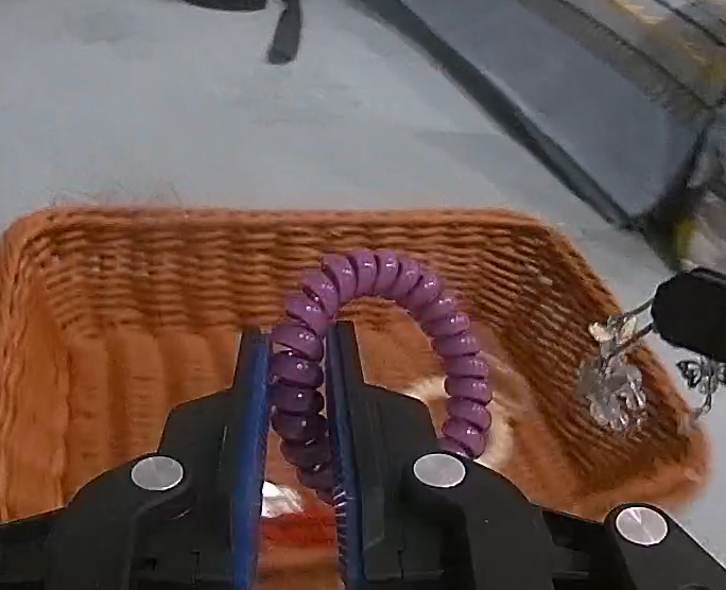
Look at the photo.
1. I need to know which of point x=204, y=154 and point x=539, y=37 is farther from the camera. Use a full sentence.
Of point x=204, y=154 and point x=539, y=37, the more remote from the camera is point x=539, y=37.
2. checking depth order, point x=560, y=282 or point x=232, y=125 nearer the camera? Use a full sentence.
Between point x=232, y=125 and point x=560, y=282, the nearer to the camera turns out to be point x=560, y=282.
3. Which one is more in the foreground, point x=640, y=367 or point x=331, y=178? Use a full sentence.
Comparing point x=640, y=367 and point x=331, y=178, the smaller distance from the camera belongs to point x=640, y=367.
4. What's the spatial distance between point x=560, y=282 and point x=331, y=178? Use a full sentence.
Point x=331, y=178 lies at a distance from point x=560, y=282 of about 22 cm.
